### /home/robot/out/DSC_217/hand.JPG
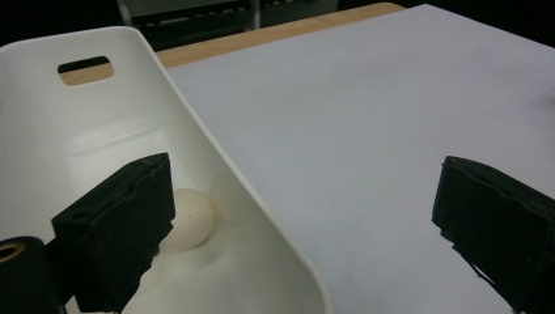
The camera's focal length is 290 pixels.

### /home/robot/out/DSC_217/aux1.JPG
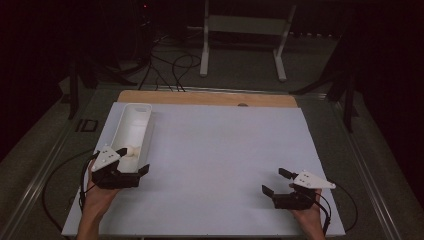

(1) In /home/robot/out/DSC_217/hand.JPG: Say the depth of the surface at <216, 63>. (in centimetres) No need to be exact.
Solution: About 39 cm.
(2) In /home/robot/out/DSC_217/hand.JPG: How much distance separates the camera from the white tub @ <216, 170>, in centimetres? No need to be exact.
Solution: About 16 cm.
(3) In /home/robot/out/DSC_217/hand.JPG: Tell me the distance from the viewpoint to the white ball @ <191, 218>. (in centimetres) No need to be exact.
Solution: About 19 cm.
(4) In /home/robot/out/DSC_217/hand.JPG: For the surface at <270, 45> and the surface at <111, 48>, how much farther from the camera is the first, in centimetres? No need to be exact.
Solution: About 19 cm.
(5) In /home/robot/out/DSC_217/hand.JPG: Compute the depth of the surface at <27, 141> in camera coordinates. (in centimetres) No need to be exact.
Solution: About 21 cm.
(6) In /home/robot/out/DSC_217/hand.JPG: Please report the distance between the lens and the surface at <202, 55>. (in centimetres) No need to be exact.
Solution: About 45 cm.
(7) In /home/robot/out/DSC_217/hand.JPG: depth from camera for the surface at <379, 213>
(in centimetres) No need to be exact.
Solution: About 23 cm.
